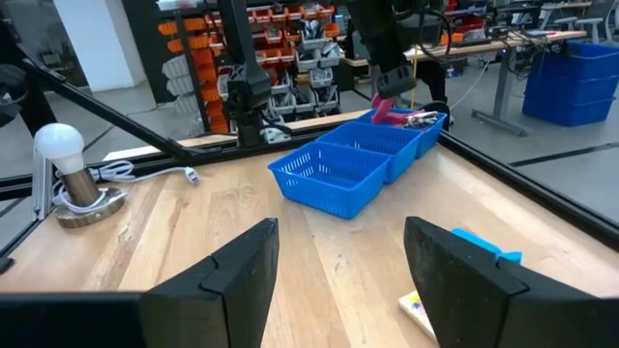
> Is the tray @ [358, 159] farther from the camera than pixel [235, 43]?
1) No
2) Yes
1
> I'd like to know which is nearer the camera: pixel [86, 30] or pixel [191, 142].
1) pixel [191, 142]
2) pixel [86, 30]
1
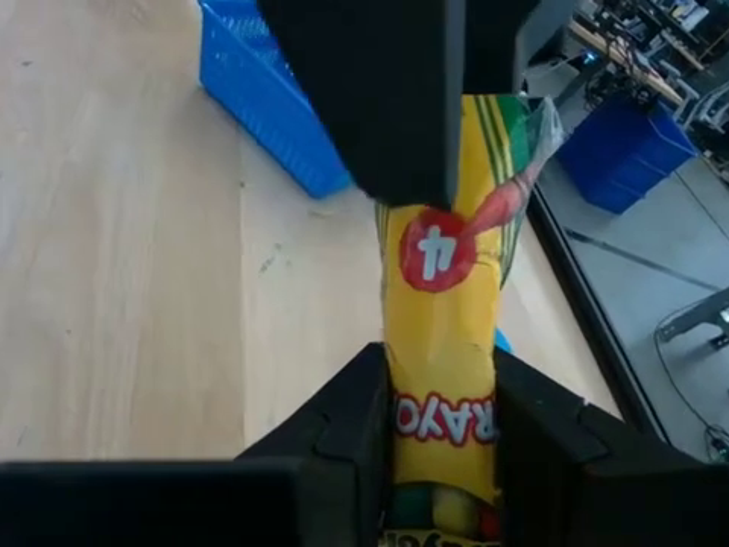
> Is pixel [620, 154] farther from the camera than the yellow crayon pack @ [442, 342]?
1) No
2) Yes
2
> I'd like to know which is nearer the camera: pixel [2, 186] or pixel [669, 28].
1) pixel [669, 28]
2) pixel [2, 186]
2
